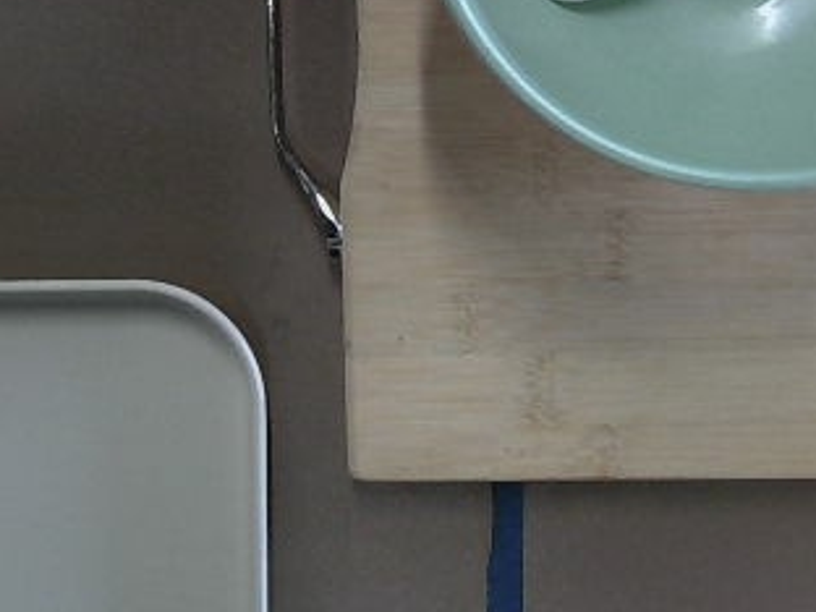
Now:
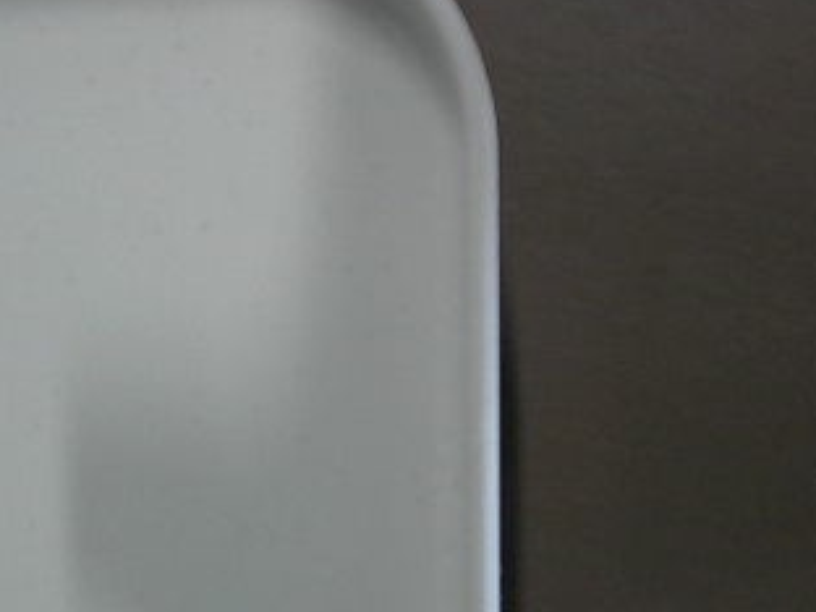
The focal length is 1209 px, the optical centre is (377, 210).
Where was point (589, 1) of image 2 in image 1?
[142, 221]
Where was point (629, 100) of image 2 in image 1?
[162, 275]
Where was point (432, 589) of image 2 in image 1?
[52, 532]
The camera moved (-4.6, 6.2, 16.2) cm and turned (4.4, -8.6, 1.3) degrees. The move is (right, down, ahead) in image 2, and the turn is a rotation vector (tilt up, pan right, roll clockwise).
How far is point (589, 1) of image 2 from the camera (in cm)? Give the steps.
Same point in image 1: (142, 221)
Lens distortion: small
Corrected for the turn = (142, 221) rotated by (-4.4, 8.6, -1.3) degrees = (327, 316)
Shift in y = 316 - 1 = 315 px
Pixels from centre = 316 - 210 = 106 px
Depth = (focal length * move down - pixels from centre * move ahead) / shift = (1209 * 6.2 - 106 * 16.2) / 315 = (7495.8 - 1717.2) / 315 = 5778.6 / 315 = 18.3 cm
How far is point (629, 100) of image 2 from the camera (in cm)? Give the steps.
Same point in image 1: (162, 275)
Lens distortion: small
Corrected for the turn = (162, 275) rotated by (-4.4, 8.6, -1.3) degrees = (347, 370)
Shift in x = 347 - 629 = -282 px
Pixels from centre = 347 - 377 = -30 px
Depth = (focal length * move right - pixels from centre * move ahead) / shift = (1209 * (-4.6) - (-30) * 16.2) / (-282) = (-5561.4 - (-486)) / (-282) = -5075.4 / (-282) = 18.0 cm
